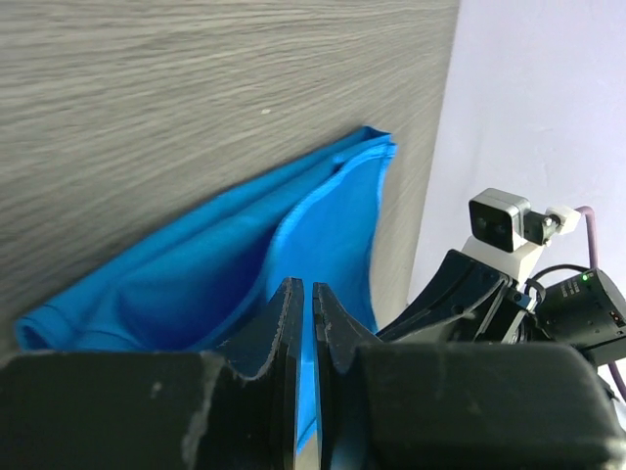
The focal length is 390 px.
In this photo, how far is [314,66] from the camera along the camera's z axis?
19.0cm

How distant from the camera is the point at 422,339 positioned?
0.929ft

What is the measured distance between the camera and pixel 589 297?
11.90 inches

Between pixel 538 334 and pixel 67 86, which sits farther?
pixel 538 334

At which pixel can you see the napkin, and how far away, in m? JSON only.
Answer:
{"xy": [196, 284], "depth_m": 0.138}

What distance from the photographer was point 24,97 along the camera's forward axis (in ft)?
0.27

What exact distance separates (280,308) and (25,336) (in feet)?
0.21

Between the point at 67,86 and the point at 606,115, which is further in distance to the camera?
the point at 606,115

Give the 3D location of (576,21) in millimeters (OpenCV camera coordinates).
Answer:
(309, -254, 447)

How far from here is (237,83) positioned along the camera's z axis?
0.14 meters

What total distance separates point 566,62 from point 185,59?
0.52 m

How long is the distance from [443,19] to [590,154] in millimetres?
275

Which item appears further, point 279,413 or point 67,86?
point 67,86

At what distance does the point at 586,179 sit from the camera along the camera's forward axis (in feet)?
1.69

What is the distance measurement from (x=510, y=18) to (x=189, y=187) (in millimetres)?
512

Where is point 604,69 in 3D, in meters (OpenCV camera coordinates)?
(0.348, -0.201, 0.455)

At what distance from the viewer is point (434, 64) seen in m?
0.42

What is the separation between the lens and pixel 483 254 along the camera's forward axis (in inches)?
12.15
